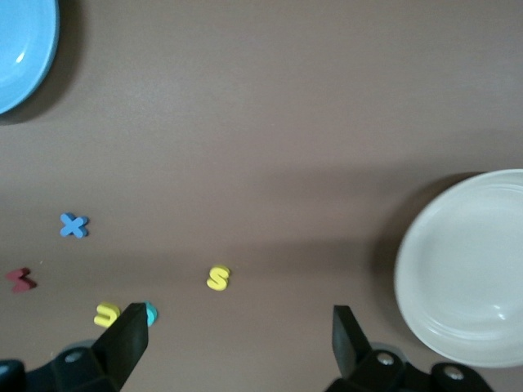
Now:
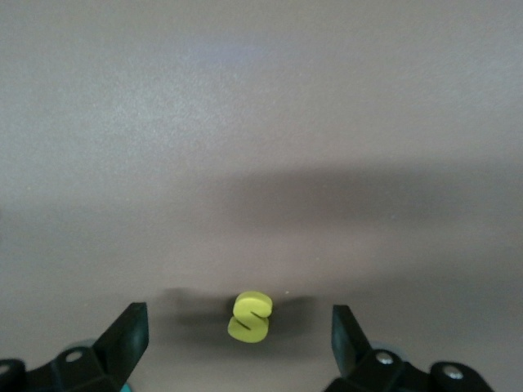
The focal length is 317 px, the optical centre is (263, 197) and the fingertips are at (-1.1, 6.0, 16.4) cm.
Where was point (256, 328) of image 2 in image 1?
[220, 283]
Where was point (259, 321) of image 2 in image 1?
[222, 279]
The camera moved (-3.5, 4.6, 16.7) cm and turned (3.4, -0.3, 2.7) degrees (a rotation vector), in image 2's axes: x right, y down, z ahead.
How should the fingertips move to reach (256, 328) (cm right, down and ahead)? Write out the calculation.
Same point in image 1: (220, 283)
Lens distortion: small
Corrected for the turn = (220, 283) rotated by (-3.4, 0.3, -2.7) degrees = (226, 305)
Parallax in x = 226 − 256 = -30 px
Pixels from centre = 226 − 263 = -37 px
Depth = (focal length × move right − pixels from centre × move ahead) ÷ parallax = (317 × (-3.5) − (-37) × 16.7) ÷ (-30) = (-1109.5 − (-617.9)) ÷ (-30) = -491.6 ÷ (-30) = 16.4 cm
Right of the camera = (x − centre x) × depth ÷ focal length = (256 − 263) × 16.4 ÷ 317 = -0.4 cm
Down from the camera = (y − centre y) × depth ÷ focal length = (328 − 197) × 16.4 ÷ 317 = 6.8 cm
From the fingertips = (right, down, depth) − fingertips = (-0.4, 6.8, 16.4) − (-1.1, 6.0, 16.4) = (0.7, 0.8, 0.0) cm
Between the fingers? yes
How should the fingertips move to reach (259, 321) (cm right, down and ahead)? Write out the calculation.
Same point in image 1: (222, 279)
Lens distortion: small
Corrected for the turn = (222, 279) rotated by (-3.4, 0.3, -2.7) degrees = (227, 301)
Parallax in x = 227 − 259 = -32 px
Pixels from centre = 227 − 263 = -36 px
Depth = (focal length × move right − pixels from centre × move ahead) ÷ parallax = (317 × (-3.5) − (-36) × 16.7) ÷ (-32) = (-1109.5 − (-601.2)) ÷ (-32) = -508.3 ÷ (-32) = 15.9 cm
Right of the camera = (x − centre x) × depth ÷ focal length = (259 − 263) × 15.9 ÷ 317 = -0.2 cm
Down from the camera = (y − centre y) × depth ÷ focal length = (321 − 197) × 15.9 ÷ 317 = 6.2 cm
From the fingertips = (right, down, depth) − fingertips = (-0.2, 6.2, 15.9) − (-1.1, 6.0, 16.4) = (0.9, 0.2, -0.5) cm
Between the fingers? yes
